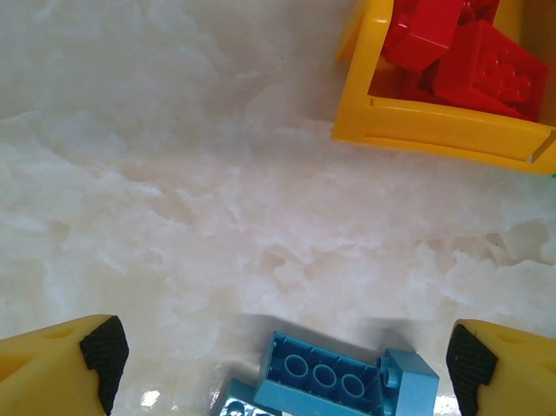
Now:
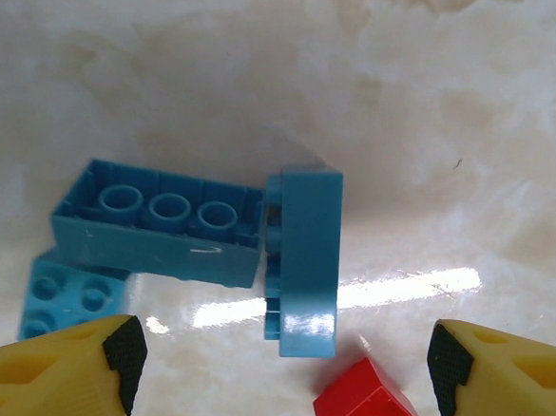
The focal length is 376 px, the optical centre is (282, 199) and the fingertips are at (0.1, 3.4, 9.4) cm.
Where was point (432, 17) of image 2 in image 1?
[494, 267]
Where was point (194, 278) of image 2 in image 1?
out of view
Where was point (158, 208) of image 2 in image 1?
[318, 376]
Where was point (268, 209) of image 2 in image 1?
[383, 386]
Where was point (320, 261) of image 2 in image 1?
out of view
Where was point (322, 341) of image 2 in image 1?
out of view
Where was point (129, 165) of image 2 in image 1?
[297, 339]
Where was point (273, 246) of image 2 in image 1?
[388, 415]
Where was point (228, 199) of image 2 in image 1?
[357, 373]
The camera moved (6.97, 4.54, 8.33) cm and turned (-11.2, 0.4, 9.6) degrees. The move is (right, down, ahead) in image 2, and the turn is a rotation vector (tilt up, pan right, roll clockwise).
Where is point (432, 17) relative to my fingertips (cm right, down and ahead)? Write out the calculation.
Match in image 1: (494, 267)
Lens distortion: small
Corrected for the turn = (494, 267) rotated by (11.2, -0.4, -9.6) degrees = (491, 157)
Shift in y = 157 - 17 = 140 px
Pixels from centre = 157 - 199 = -42 px
Depth = (focal length × move down - pixels from centre × move ahead) / shift = (376 × 4.54 - (-42) × 8.33) / 140 = (1707.04 - (-349.86)) / 140 = 2056.9 / 140 = 14.7 cm
Right of the camera ≈ 6.0 cm
Down from the camera ≈ -7.2 cm
Offset = (right, down, depth) - fingertips = (6.0, -7.2, 14.7) - (0.1, 3.4, 9.4) = (5.9, -10.6, 5.3) cm
Between the fingers? no
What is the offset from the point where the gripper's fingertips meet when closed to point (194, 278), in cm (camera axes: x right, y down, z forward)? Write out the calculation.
Match in image 1: out of view, so can't triangulate
Depth by eye ≈ 12.3 cm
Right of the camera = (x - centre x) × depth / focal length = (194 - 282) × 12.3 / 376 = -2.9 cm
Down from the camera = (y - centre y) × depth / focal length = (278 - 199) × 12.3 / 376 = 2.6 cm
Offset = (right, down, depth) - fingertips = (-2.9, 2.6, 12.3) - (0.1, 3.4, 9.4) = (-3.0, -0.8, 2.9) cm
Between the fingers? no
